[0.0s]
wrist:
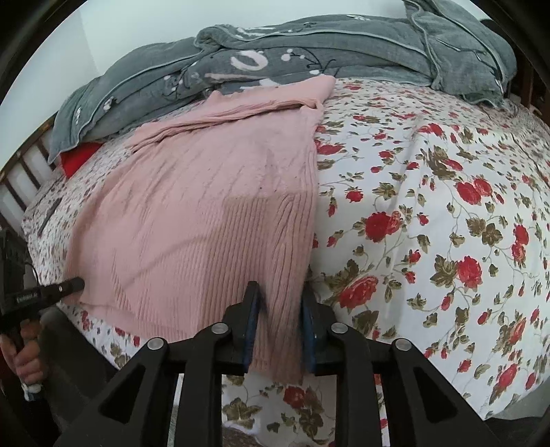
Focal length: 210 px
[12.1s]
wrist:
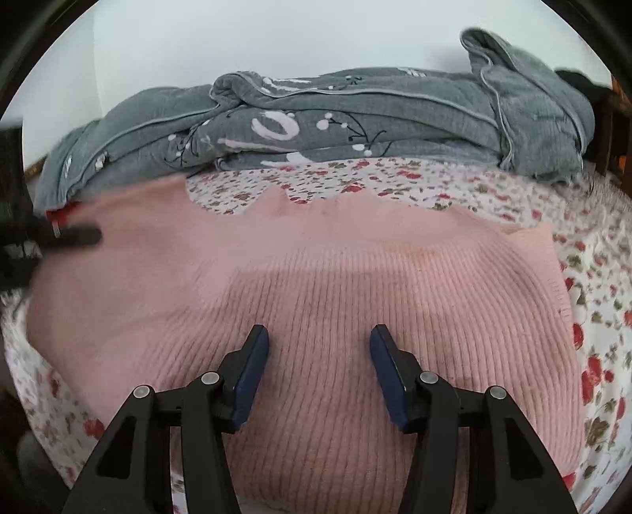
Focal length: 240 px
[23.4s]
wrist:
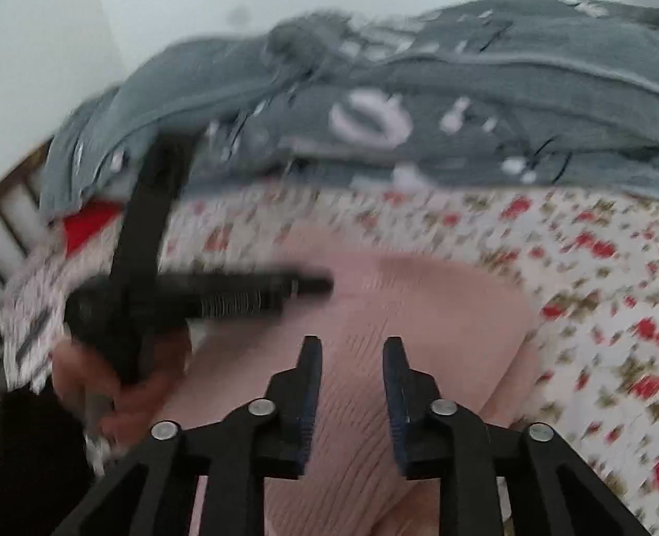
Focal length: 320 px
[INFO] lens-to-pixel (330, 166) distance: 40.2 centimeters.
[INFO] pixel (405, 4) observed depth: 45.4 centimeters.
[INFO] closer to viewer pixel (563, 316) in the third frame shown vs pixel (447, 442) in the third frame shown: Pixel (447, 442) in the third frame shown.
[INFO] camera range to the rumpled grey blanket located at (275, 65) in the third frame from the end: 39.0 centimeters.
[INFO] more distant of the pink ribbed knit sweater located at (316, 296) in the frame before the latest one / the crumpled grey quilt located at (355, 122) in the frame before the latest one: The crumpled grey quilt.
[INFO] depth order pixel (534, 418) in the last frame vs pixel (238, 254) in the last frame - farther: Pixel (238, 254) in the last frame.
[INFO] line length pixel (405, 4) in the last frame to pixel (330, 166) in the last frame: 40.6 centimeters.
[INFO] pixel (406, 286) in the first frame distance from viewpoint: 9.7 centimeters.
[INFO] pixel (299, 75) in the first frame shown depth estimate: 39.8 centimeters.
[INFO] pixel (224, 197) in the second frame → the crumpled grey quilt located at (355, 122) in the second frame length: 26.8 centimeters.
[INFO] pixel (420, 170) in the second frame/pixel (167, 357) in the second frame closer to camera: Pixel (167, 357) in the second frame.
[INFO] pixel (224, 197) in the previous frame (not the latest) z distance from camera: 36.5 centimeters.
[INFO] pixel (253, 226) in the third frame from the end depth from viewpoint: 13.3 centimeters.
